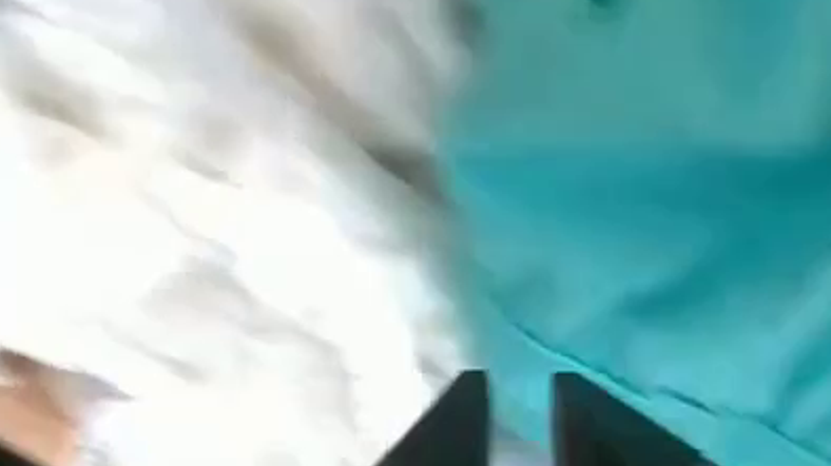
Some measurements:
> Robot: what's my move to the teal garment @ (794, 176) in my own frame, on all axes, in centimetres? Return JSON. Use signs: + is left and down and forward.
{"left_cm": -11.4, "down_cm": -0.2, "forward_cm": 16.4}
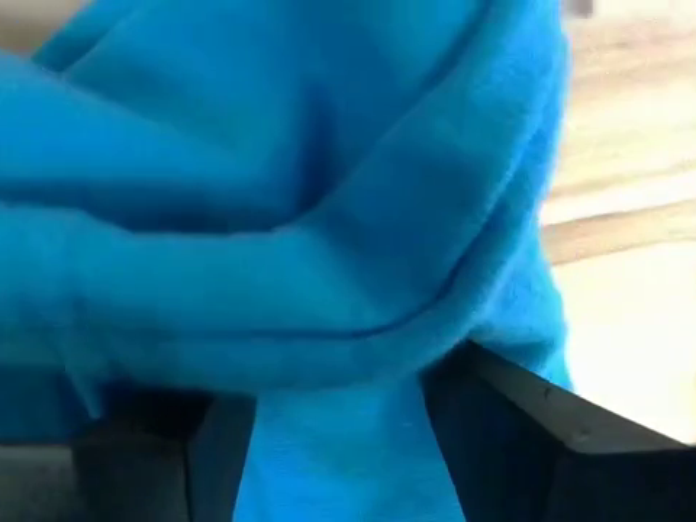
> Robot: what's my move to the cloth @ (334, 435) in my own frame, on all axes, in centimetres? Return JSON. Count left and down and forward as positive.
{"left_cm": 0.3, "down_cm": 1.3, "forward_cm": -1.5}
